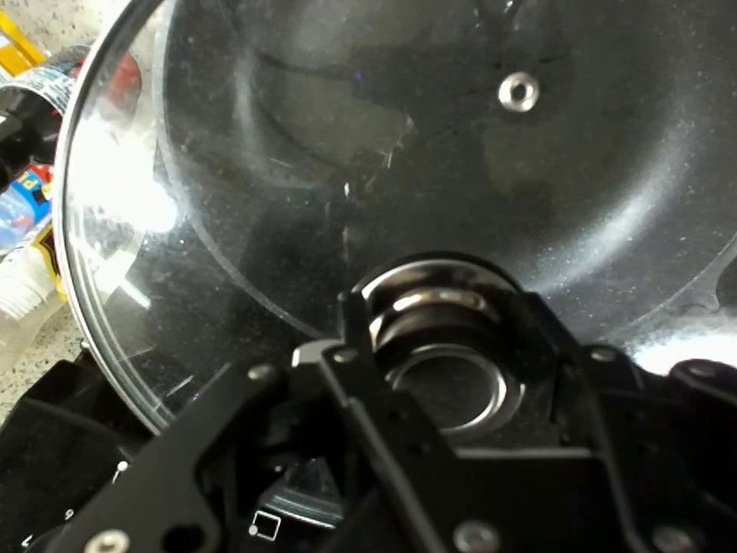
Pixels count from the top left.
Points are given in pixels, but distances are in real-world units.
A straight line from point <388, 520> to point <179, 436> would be 4 centimetres long.
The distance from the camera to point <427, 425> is 10 centimetres.
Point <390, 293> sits 17 centimetres from the camera.
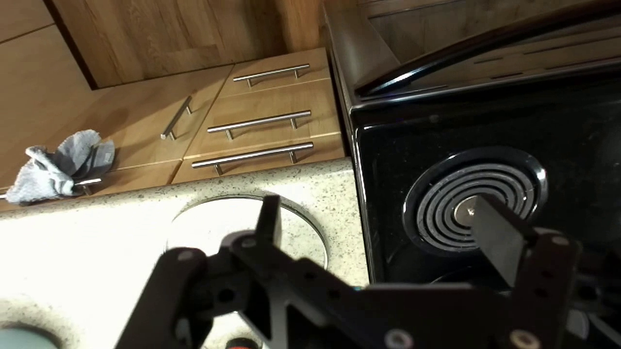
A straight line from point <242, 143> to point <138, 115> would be 40 centimetres long.
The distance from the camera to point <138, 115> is 91 centimetres.
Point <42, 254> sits 58 centimetres from the camera.
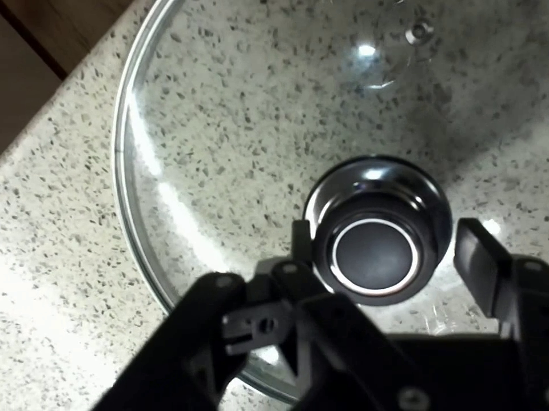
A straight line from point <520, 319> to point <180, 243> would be 18 centimetres long.
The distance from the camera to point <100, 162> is 23 centimetres.
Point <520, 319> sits 9 centimetres from the camera.
